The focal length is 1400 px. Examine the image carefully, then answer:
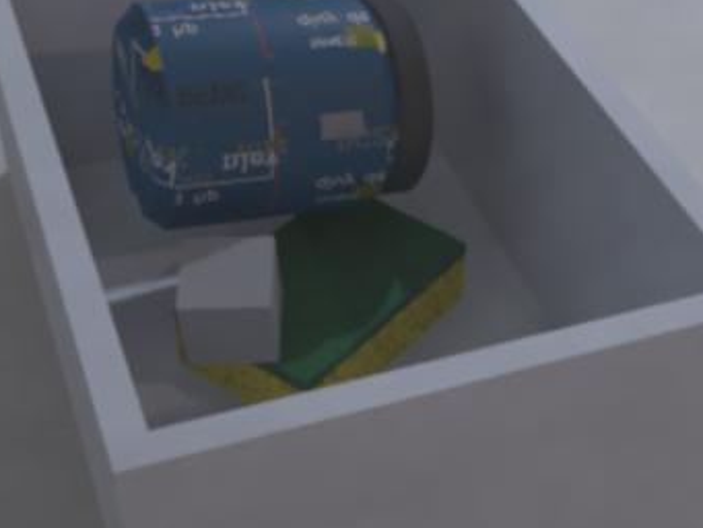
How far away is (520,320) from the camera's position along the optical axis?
56.6cm

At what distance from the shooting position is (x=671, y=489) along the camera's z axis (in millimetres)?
443

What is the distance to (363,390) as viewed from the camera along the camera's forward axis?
37.5 centimetres

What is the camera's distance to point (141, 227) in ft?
2.009

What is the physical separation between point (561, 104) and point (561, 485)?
0.506ft

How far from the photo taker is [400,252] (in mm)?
553

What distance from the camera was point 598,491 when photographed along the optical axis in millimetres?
430

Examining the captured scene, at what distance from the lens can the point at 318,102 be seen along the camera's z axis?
511mm

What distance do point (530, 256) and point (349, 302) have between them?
8.6cm

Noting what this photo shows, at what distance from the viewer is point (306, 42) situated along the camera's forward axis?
514 millimetres

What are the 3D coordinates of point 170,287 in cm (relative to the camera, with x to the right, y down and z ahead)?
(-7.4, 1.0, 58.3)

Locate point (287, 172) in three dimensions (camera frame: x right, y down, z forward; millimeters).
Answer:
(-23, -33, 517)

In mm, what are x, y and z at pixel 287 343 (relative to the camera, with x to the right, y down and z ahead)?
(-23, 29, 514)

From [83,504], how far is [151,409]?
4.7cm

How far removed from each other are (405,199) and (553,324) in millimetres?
102

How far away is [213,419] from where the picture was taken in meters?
0.367
